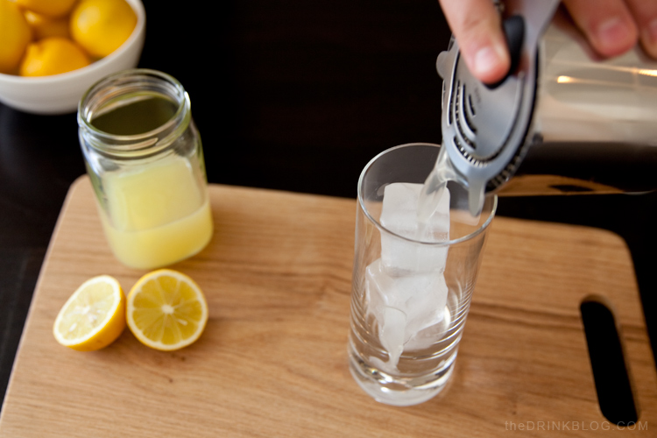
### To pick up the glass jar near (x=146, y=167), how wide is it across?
2.9 in

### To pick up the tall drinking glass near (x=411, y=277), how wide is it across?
2.8 in

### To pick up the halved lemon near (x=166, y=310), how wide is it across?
2.1 in

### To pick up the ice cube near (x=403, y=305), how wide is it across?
1.8 in

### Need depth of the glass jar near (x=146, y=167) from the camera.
23.9 in

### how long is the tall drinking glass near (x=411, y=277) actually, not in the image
5.9 in

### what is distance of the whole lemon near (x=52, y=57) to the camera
28.7 in

